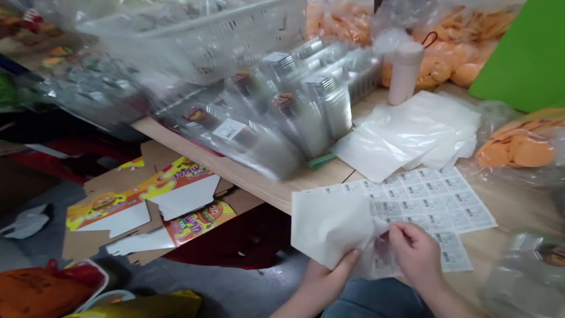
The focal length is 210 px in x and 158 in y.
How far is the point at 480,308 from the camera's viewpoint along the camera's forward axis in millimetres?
200

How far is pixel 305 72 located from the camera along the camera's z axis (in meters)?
0.537

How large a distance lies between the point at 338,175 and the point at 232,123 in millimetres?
222

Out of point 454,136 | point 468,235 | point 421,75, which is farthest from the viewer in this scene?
point 421,75

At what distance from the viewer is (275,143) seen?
373 millimetres

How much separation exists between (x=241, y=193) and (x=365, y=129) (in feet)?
1.300

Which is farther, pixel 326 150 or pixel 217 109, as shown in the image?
pixel 326 150

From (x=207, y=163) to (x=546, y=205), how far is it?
0.698m

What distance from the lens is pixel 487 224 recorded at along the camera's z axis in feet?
0.878

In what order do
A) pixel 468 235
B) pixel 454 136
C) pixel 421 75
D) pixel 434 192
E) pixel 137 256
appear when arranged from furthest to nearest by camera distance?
pixel 137 256, pixel 421 75, pixel 454 136, pixel 434 192, pixel 468 235

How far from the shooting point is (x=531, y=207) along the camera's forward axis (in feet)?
0.855

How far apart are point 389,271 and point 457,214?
181mm

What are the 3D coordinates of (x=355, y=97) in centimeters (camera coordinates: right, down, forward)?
(18.5, -20.8, 53.8)

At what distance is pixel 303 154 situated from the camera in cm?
44.5

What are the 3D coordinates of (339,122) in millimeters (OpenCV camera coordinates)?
(128, -109, 472)

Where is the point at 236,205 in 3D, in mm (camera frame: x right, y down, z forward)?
(-113, 165, 587)

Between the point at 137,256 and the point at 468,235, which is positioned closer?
the point at 468,235

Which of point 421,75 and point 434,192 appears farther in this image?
point 421,75

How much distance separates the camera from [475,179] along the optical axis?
1.059ft

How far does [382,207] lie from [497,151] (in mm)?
257

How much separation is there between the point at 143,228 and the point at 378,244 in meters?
0.584

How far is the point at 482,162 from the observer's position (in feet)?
1.091

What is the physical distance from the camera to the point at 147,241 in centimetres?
60.4
